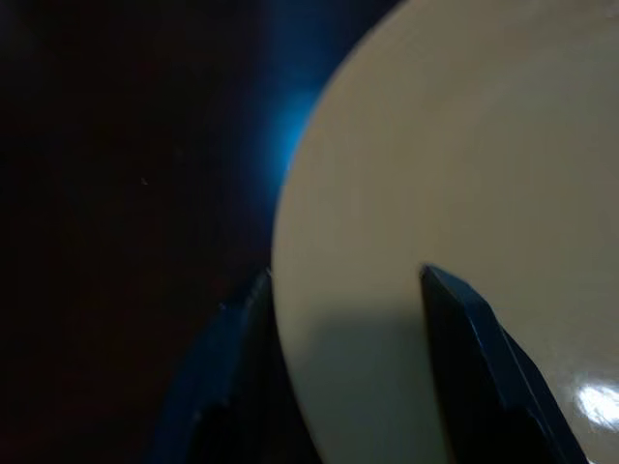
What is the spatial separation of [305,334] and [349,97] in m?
0.069

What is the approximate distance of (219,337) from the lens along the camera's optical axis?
7.7 cm

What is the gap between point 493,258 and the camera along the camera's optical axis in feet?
0.364

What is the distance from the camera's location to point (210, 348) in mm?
75

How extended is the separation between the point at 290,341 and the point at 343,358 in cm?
1.4

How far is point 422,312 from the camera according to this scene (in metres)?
0.103

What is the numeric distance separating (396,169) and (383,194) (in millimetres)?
11

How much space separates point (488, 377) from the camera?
0.069 meters

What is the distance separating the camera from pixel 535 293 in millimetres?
102

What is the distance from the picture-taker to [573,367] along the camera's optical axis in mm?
98

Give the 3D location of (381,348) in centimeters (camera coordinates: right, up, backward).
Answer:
(1.7, -3.0, -9.8)

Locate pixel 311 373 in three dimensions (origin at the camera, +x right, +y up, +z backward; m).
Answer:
(0.000, -0.033, -0.090)

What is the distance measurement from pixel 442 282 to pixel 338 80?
0.211ft

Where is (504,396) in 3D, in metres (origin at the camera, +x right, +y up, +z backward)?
(0.033, -0.029, -0.067)

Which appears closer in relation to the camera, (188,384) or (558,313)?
(188,384)

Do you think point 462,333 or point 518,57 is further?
point 518,57

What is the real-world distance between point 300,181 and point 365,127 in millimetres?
28

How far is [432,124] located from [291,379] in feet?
0.292

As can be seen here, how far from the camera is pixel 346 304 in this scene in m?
0.100

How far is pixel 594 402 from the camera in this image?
92 mm
